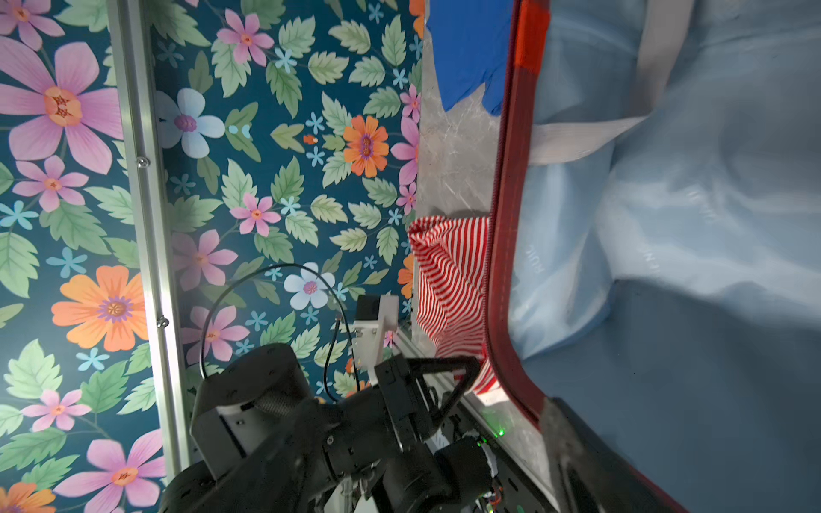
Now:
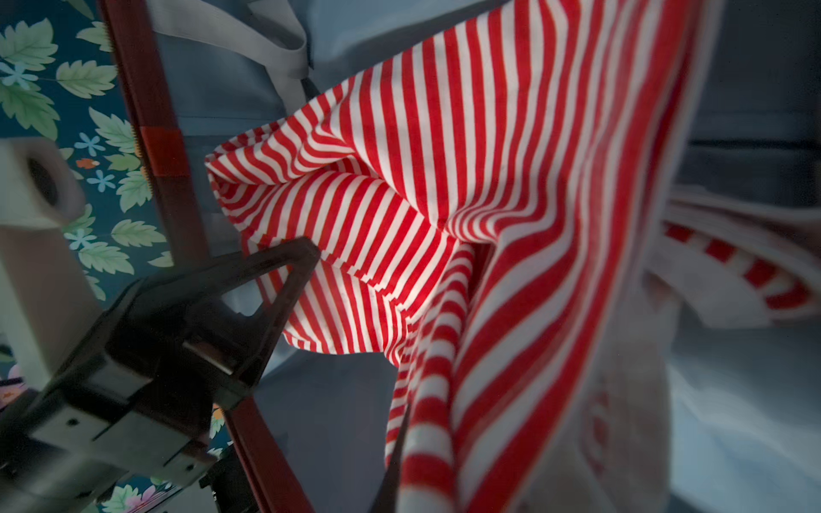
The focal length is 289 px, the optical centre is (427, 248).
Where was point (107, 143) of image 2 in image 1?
[328, 125]
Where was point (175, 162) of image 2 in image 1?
[543, 43]
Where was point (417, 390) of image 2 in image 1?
moved
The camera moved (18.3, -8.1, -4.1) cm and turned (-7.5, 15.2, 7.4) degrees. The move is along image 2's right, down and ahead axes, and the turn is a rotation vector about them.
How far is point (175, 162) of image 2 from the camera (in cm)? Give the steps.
Same point in image 1: (543, 43)
Lens distortion: small, but non-square pixels can throw off triangulation
Depth ≈ 20.1 cm
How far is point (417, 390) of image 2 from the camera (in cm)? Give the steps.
Same point in image 1: it moved, so can't triangulate
Depth ≈ 7.4 cm
